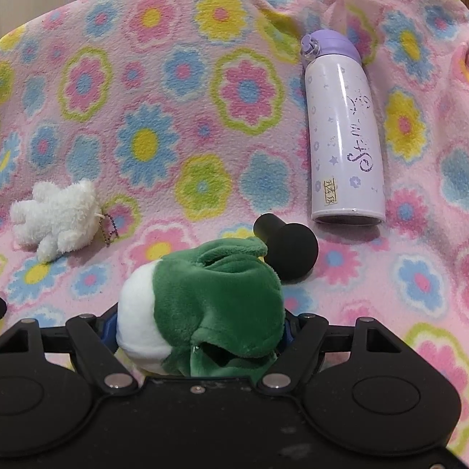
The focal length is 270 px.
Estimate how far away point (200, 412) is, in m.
0.047
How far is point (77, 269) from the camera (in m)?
0.208
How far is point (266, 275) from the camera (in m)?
0.098
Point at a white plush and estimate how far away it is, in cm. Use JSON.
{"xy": [61, 220], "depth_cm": 20.4}
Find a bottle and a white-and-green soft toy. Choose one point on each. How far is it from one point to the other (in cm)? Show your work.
Bottle: pixel (347, 179), depth ≈ 16.8 cm
White-and-green soft toy: pixel (203, 310), depth ≈ 9.2 cm
Offset in the image plane ≈ 12.4 cm
Depth offset = 16.8 − 9.2 = 7.6 cm
Distance = √(offset in the image plane² + depth offset²) = √(12.4² + 7.6²) = 14.5 cm
